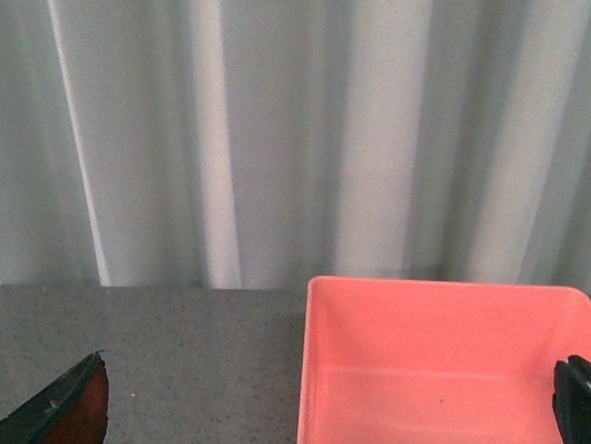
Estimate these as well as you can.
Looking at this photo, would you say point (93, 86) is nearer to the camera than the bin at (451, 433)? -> Nope.
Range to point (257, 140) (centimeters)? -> 58.4
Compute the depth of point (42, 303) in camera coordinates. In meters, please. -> 0.625
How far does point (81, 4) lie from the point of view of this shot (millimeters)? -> 512
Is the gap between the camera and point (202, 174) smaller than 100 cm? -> Yep.
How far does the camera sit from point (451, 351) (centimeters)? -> 52.5
